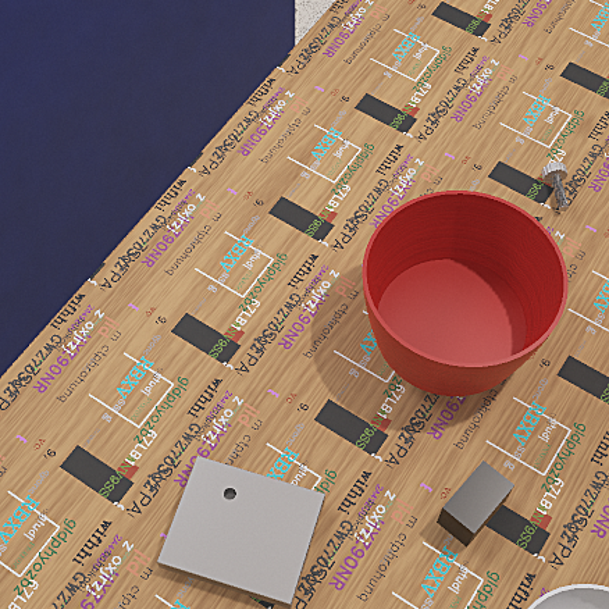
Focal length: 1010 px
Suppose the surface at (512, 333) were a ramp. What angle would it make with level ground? 0 degrees
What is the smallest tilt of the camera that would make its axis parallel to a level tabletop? 61 degrees
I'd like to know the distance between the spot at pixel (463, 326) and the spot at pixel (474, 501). 17.9 cm
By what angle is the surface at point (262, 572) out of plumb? 90 degrees
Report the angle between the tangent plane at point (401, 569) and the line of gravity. 90 degrees
